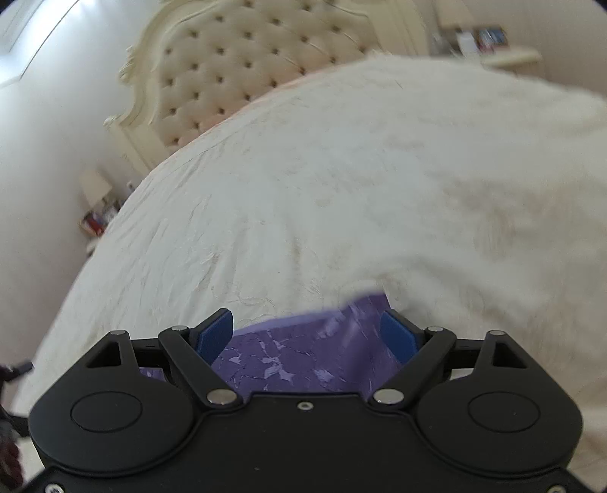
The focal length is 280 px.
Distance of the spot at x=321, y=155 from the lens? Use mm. 565 millimetres
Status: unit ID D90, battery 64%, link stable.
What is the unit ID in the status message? D90
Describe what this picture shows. A black gripper with blue finger pads is held over a large bed with a pale cover and a tufted headboard, with a purple item between its fingers.
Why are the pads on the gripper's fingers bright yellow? They aren't yellow; they're blue.
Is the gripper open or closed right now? The gripper is open, with its two fingers apart.
